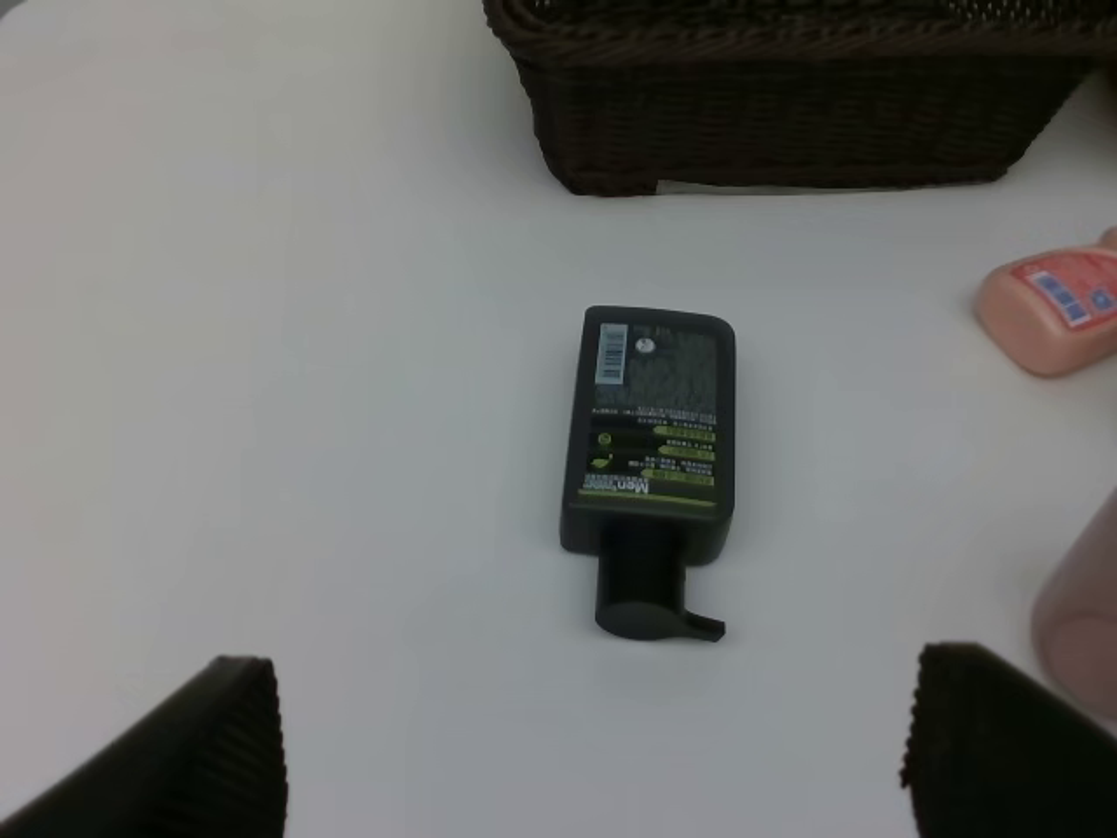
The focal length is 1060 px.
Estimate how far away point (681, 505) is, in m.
0.386
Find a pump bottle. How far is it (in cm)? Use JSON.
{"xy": [650, 439], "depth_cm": 40.3}
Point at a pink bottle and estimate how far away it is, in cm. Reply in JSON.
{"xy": [1056, 313], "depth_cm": 44.5}
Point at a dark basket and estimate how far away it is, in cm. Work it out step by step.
Position in the image: (786, 105)
Edge pixels: (529, 98), (1067, 98)
Span in the image = 1067 - 529 = 538 px
True span ≈ 24.4 cm
Depth = focal length · true span / span in the image = 1060 · 24.4 / 538 = 48.1 cm
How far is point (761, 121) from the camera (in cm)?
48.1
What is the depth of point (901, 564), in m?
0.414
